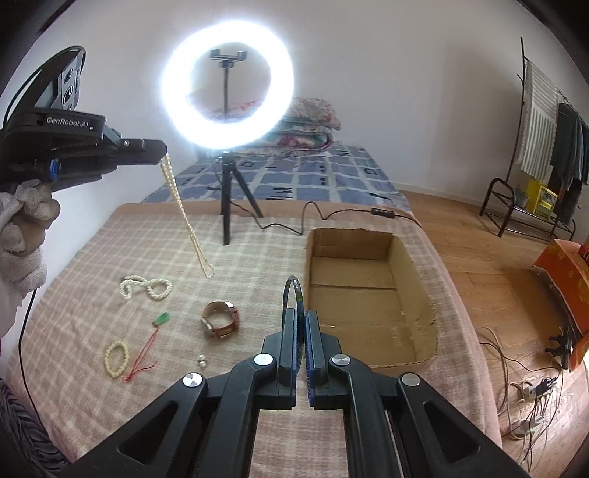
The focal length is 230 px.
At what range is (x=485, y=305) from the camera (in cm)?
72.2

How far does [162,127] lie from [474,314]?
1559 mm

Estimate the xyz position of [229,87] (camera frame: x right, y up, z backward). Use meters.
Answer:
(-0.480, 1.221, -1.258)

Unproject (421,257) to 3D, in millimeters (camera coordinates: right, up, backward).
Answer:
(272, -5, -439)

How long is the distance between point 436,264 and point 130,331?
59.5 cm

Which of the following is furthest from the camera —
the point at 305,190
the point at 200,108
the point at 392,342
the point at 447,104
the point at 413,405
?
the point at 447,104

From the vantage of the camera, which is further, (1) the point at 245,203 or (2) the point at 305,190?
(2) the point at 305,190

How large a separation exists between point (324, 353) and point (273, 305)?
0.907 feet

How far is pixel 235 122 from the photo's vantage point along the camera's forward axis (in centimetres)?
37.5

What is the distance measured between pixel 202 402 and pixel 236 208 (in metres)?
0.591

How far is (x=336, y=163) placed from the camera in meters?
1.049

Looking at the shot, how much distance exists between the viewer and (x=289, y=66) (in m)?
0.290

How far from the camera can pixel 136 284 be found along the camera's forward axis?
0.367 m

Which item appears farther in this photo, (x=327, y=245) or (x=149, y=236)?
(x=149, y=236)

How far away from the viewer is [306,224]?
0.543 meters

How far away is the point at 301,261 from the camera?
438mm

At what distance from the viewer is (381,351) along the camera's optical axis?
277 millimetres

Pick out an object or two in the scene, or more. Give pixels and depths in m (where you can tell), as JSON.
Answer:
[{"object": "thin dark bangle", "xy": [290, 290]}, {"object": "pink-and-cream checked blanket", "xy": [110, 250], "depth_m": 0.451}, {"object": "cream bead bracelet", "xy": [117, 359]}, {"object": "black tripod", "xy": [227, 107], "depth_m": 0.363}, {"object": "brown-strapped wristwatch", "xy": [220, 324], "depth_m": 0.319}, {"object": "red cord", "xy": [161, 318]}]
